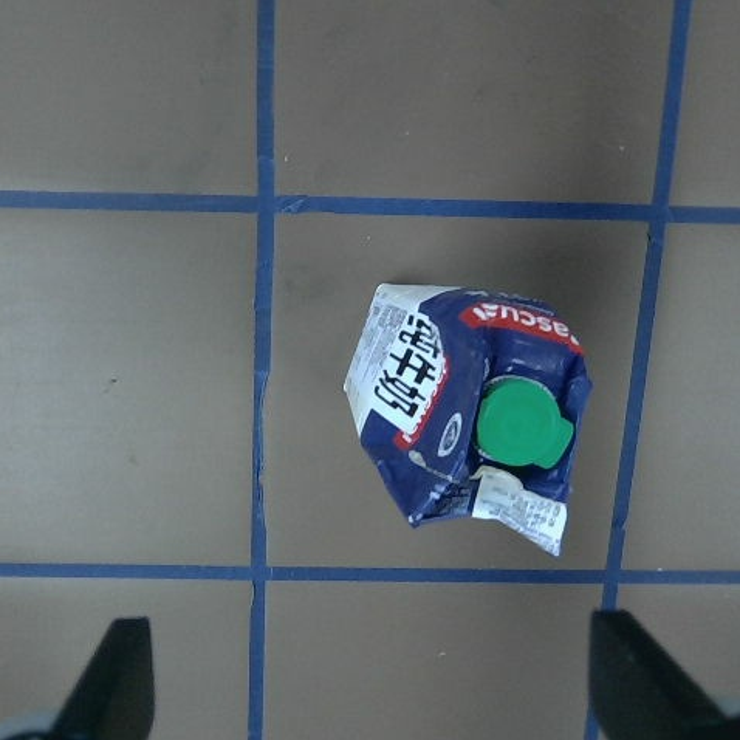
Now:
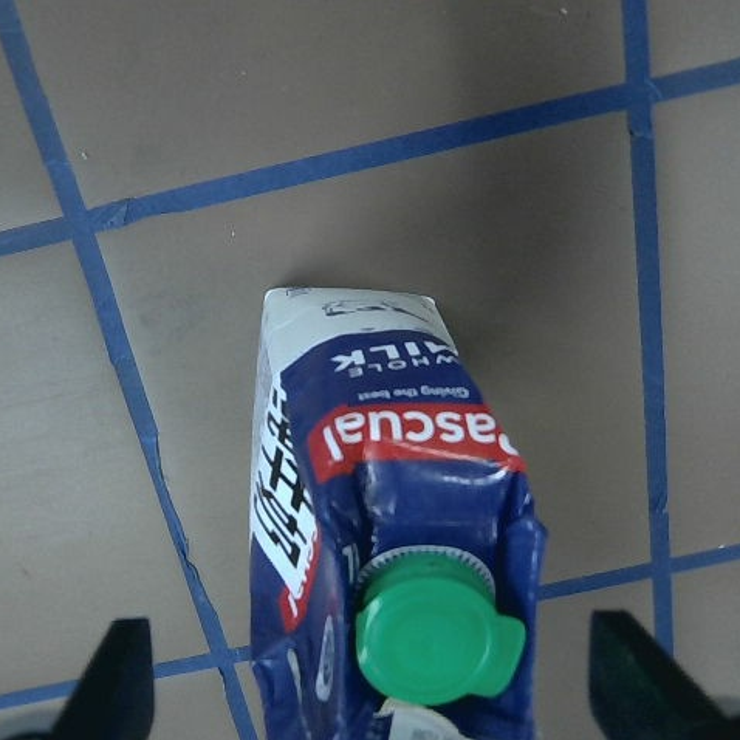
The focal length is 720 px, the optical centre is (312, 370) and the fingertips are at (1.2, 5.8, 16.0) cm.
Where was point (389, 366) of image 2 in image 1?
[504, 296]
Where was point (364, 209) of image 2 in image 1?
[461, 244]
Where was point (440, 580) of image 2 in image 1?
[534, 388]
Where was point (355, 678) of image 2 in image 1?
[472, 439]
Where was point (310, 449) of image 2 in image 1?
[462, 318]
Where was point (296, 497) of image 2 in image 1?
[420, 375]
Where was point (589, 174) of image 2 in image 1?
[616, 258]
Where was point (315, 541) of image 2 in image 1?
[440, 387]
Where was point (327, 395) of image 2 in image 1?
[470, 300]
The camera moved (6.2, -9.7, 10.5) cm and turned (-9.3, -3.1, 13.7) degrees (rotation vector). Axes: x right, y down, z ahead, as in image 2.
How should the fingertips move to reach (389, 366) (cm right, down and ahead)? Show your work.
Same point in image 1: (504, 296)
Lens distortion: small
Corrected for the turn = (504, 296) rotated by (9.3, 3.1, -13.7) degrees = (515, 123)
Shift in y = 123 - 366 = -243 px
Pixels from centre = 123 - 370 = -247 px
Depth = (focal length × move down - pixels from centre × move ahead) / shift = (720 × (-9.7) - (-247) × 10.5) / (-243) = (-6984 - (-2593.5)) / (-243) = -4390.5 / (-243) = 18.1 cm
Right of the camera = (x - centre x) × depth / focal length = (389 - 312) × 18.1 / 720 = 1.9 cm
Down from the camera = (y - centre y) × depth / focal length = (366 - 370) × 18.1 / 720 = -0.1 cm
Offset = (right, down, depth) - fingertips = (1.9, -0.1, 18.1) - (1.2, 5.8, 16.0) = (0.7, -5.9, 2.1) cm
Would the fingertips close on that exact spot? no
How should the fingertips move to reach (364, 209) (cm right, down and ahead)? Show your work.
Same point in image 1: (461, 244)
Lens distortion: small
Corrected for the turn = (461, 244) rotated by (9.3, 3.1, -13.7) degrees = (459, 78)
Shift in y = 78 - 209 = -131 px
Pixels from centre = 78 - 370 = -292 px
Depth = (focal length × move down - pixels from centre × move ahead) / shift = (720 × (-9.7) - (-292) × 10.5) / (-131) = (-6984 - (-3066)) / (-131) = -3918 / (-131) = 29.9 cm
Right of the camera = (x - centre x) × depth / focal length = (364 - 312) × 29.9 / 720 = 2.2 cm
Down from the camera = (y - centre y) × depth / focal length = (209 - 370) × 29.9 / 720 = -6.7 cm
Offset = (right, down, depth) - fingertips = (2.2, -6.7, 29.9) - (1.2, 5.8, 16.0) = (1.0, -12.5, 13.9) cm
Would the fingertips close on that exact spot? no
